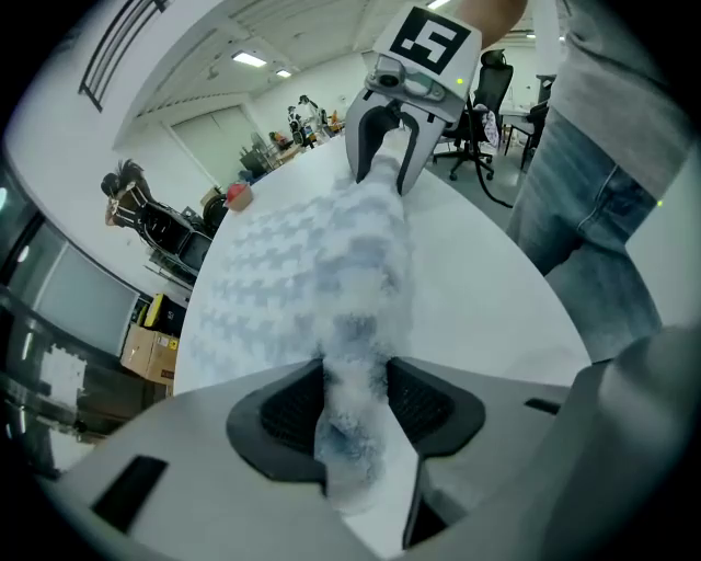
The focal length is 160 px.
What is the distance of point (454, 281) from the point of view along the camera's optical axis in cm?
13.5

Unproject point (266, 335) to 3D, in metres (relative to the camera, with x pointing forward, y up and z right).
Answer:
(0.163, -0.063, -0.093)

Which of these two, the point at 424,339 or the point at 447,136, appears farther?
the point at 447,136

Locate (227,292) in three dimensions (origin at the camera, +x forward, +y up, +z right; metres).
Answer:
(0.236, -0.023, -0.207)

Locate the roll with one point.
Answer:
(367, 264)

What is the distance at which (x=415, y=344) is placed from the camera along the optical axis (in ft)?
0.386

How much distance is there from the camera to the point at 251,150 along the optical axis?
3.122m

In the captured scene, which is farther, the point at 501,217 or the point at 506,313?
the point at 501,217

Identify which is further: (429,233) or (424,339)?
(429,233)

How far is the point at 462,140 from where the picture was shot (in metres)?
1.174

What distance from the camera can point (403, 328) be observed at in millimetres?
123

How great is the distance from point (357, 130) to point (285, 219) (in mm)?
189

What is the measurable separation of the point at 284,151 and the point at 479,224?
7.026m

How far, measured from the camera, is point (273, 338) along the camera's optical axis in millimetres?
158

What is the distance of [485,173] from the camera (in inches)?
46.43

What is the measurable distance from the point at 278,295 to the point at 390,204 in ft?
0.523

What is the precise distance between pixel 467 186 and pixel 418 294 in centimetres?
163.6

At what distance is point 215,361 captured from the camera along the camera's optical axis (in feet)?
0.567
